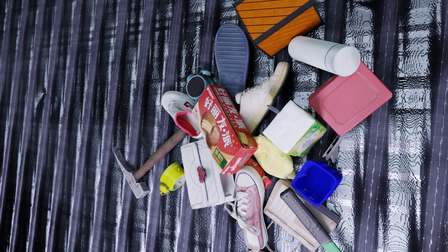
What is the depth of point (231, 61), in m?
0.920
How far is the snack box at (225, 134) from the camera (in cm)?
88.7
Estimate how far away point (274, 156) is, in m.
0.816
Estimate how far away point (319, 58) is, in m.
0.747
